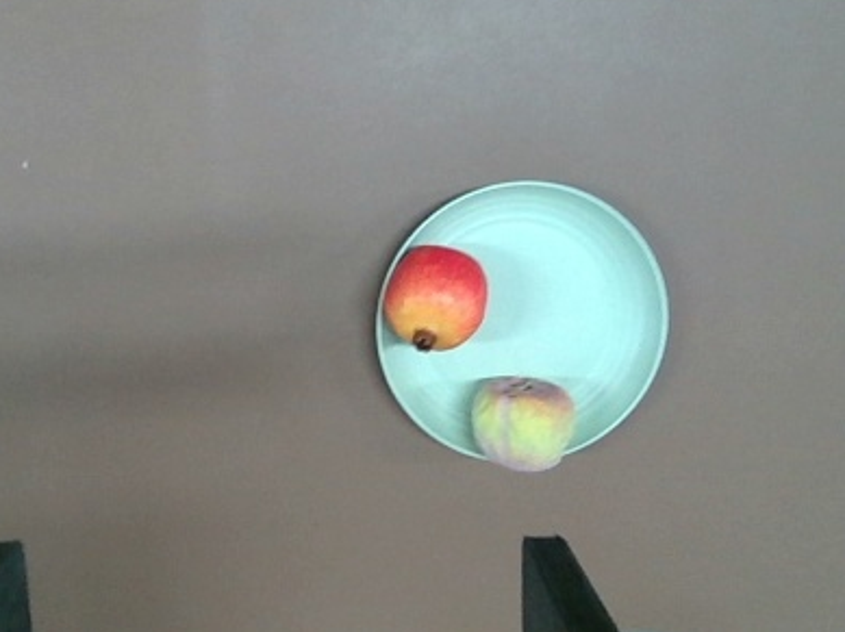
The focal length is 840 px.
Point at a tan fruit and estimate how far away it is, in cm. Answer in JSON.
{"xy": [522, 422], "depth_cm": 61.0}
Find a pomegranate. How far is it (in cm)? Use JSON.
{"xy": [435, 296], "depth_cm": 57.9}
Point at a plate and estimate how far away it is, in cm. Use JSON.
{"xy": [587, 292], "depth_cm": 65.7}
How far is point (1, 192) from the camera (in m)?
0.662
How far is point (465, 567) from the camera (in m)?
0.702
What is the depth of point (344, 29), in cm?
63.5
